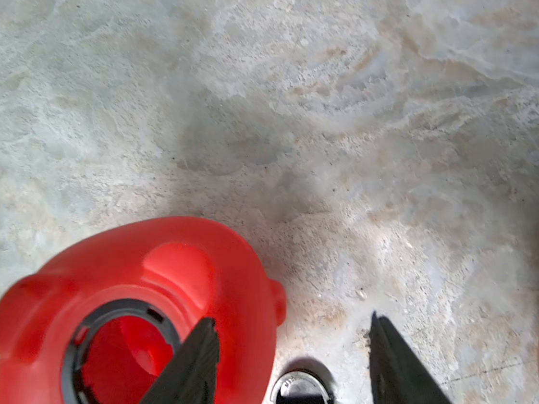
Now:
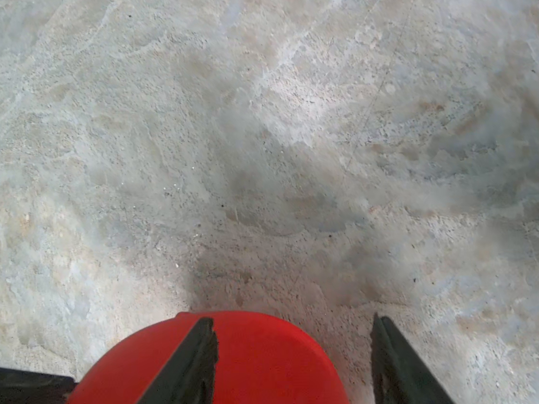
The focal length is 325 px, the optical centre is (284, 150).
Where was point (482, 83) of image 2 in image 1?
[372, 29]
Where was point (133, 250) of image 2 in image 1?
[95, 211]
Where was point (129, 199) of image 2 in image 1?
[89, 167]
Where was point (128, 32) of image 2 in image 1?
[78, 21]
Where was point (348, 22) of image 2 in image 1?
out of view
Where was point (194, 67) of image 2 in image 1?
[140, 44]
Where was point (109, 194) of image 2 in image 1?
[69, 165]
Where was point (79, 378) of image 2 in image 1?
hidden
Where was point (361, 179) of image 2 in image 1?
[286, 117]
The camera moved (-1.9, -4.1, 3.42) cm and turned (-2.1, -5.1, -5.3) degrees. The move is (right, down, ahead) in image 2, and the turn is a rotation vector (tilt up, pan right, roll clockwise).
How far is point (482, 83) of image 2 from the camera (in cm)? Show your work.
Same point in image 1: (372, 29)
Lens distortion: small, but non-square pixels can throw off triangulation
Estimated depth ≈ 16.2 cm
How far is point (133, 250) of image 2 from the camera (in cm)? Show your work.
Same point in image 1: (95, 211)
Lens distortion: small, but non-square pixels can throw off triangulation
Estimated depth ≈ 21.5 cm
